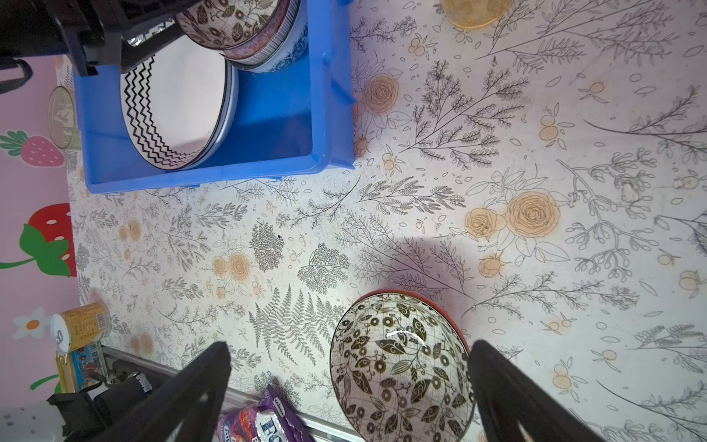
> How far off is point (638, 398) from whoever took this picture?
About 19.9 cm.
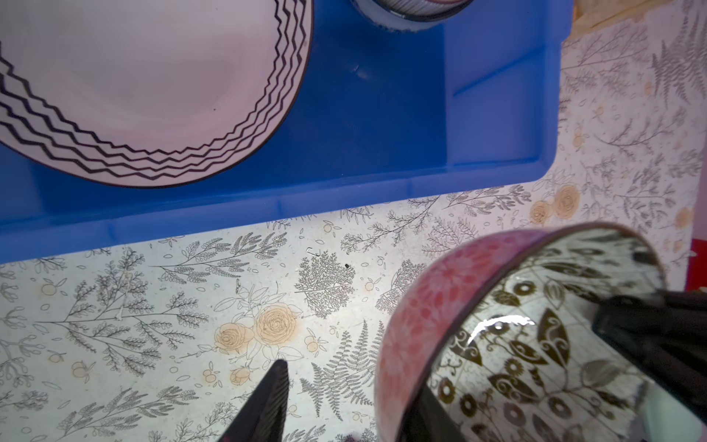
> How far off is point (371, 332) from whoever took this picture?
About 26.6 cm.
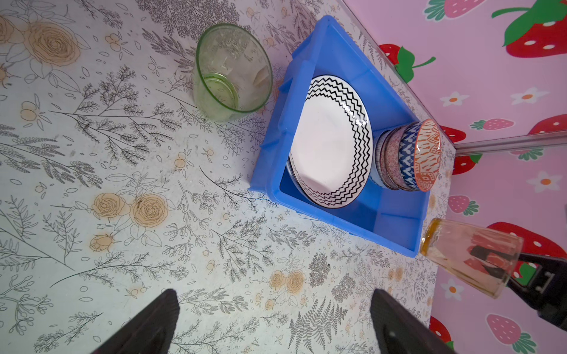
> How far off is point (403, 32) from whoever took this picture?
About 49.6 cm.
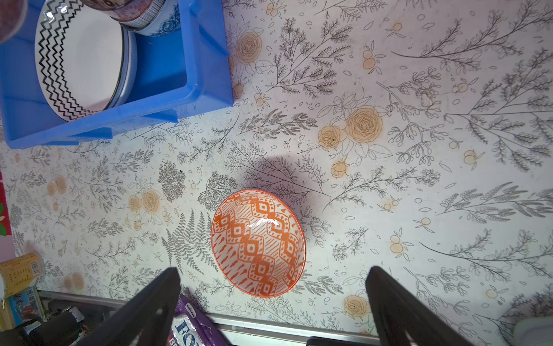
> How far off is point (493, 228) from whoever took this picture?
About 19.9 cm.
